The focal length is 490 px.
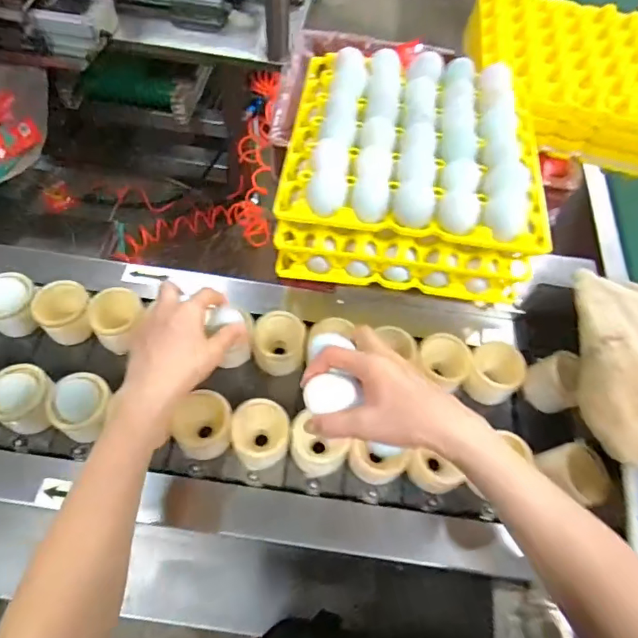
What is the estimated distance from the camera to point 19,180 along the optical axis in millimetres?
2021

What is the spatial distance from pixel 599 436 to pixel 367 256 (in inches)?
12.10

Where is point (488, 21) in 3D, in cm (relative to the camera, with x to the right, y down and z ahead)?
(28.3, -49.6, 82.2)

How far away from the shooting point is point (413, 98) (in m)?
0.609

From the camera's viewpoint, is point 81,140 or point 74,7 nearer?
point 74,7

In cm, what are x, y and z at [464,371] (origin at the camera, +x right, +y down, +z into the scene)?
(16.8, 6.0, 57.0)

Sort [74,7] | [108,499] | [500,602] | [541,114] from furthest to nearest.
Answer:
1. [74,7]
2. [541,114]
3. [500,602]
4. [108,499]

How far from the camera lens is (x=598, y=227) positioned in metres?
0.937

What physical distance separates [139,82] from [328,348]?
161.6 cm

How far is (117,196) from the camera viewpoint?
6.053 ft

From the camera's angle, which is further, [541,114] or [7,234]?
[7,234]

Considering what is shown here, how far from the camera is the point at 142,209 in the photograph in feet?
6.125

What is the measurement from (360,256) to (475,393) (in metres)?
0.211

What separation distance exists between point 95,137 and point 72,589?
1745mm

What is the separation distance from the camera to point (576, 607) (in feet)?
1.122

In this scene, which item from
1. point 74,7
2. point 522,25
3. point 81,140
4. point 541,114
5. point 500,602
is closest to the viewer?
point 500,602

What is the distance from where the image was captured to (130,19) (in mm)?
1469

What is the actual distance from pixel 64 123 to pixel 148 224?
1.391 feet

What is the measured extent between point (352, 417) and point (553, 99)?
24.07 inches

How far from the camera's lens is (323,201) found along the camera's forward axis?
0.520m

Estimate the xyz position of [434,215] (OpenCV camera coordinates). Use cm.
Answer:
(12.4, -11.0, 52.8)

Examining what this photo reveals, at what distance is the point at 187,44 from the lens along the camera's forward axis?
151.6cm
